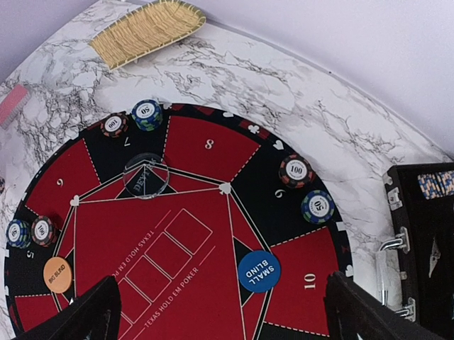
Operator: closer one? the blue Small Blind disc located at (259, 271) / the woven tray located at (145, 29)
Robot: blue Small Blind disc
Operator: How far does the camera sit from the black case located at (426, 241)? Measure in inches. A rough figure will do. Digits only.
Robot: 10
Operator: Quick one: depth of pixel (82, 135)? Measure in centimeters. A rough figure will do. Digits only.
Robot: 33
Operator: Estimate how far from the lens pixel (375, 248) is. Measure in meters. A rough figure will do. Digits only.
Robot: 0.27
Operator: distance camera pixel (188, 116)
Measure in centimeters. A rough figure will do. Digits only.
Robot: 34
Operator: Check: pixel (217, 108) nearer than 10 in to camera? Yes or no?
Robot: No.
